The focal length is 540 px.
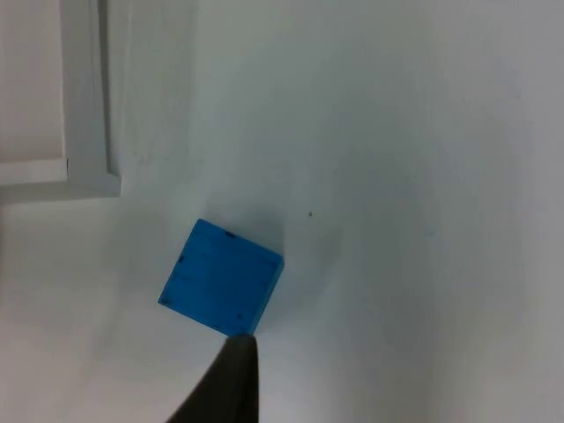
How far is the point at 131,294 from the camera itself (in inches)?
13.09

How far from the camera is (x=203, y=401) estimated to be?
8.9 cm

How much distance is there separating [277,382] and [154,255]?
0.355 feet

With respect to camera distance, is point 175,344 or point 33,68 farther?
point 33,68

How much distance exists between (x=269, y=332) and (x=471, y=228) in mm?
137

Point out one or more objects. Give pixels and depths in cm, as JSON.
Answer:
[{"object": "blue block", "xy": [220, 278], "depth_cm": 28.0}, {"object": "drawer", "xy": [85, 166], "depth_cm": 31.5}]

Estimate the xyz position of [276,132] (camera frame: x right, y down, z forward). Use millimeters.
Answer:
(-3, -60, 343)

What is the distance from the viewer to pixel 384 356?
31.8 cm

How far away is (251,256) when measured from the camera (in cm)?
28.2

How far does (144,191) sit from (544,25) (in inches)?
10.82

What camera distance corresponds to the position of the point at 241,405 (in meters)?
0.091

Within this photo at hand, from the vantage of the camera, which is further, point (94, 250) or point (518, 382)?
point (94, 250)

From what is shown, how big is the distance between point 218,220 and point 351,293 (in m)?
0.094

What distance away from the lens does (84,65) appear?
33.2 centimetres

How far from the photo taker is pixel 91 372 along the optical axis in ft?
1.071

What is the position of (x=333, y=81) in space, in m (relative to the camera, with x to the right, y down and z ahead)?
(0.034, -0.094, 0.346)

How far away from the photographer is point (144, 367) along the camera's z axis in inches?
12.80
